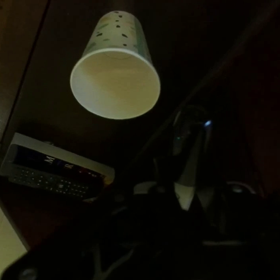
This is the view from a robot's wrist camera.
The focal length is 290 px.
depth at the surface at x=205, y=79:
16.2 inches.
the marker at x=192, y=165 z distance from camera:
6.1 inches.
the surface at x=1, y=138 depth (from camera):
19.9 inches.
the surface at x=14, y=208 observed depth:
21.5 inches.
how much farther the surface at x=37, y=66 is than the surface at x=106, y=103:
3.4 inches.
